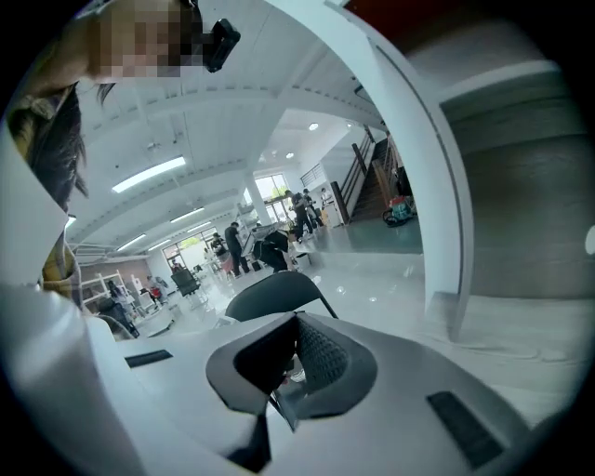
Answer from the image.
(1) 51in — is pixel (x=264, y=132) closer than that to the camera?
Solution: No
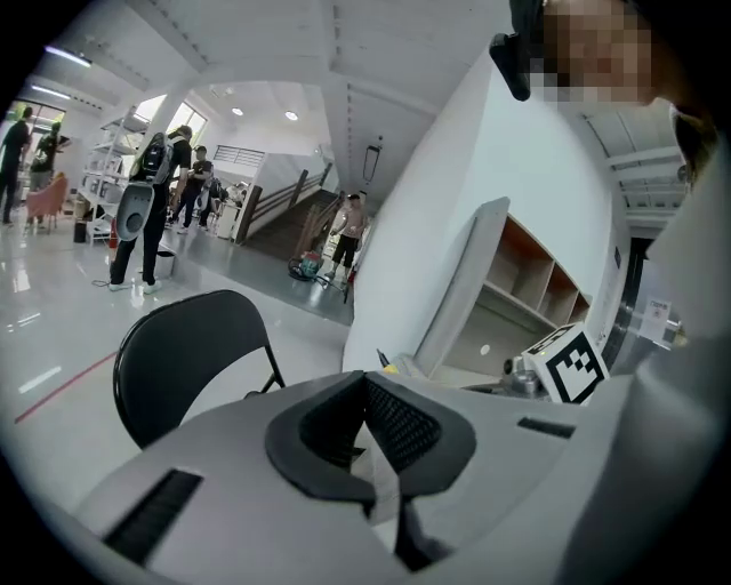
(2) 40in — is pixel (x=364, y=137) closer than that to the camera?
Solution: No
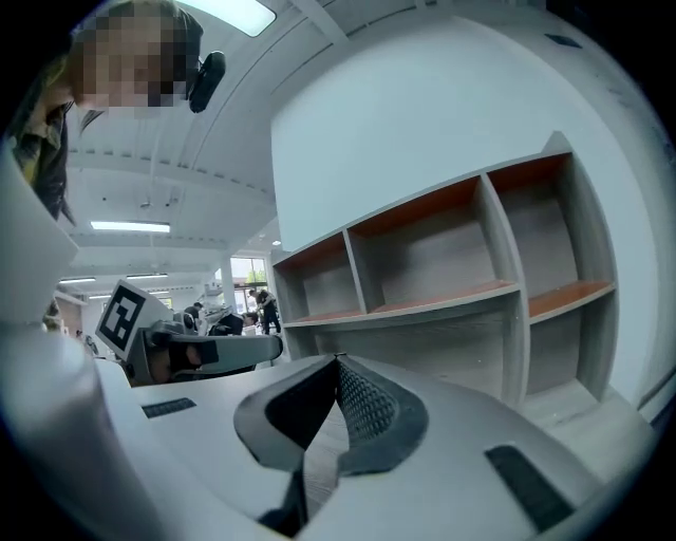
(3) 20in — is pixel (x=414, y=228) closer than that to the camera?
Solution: Yes
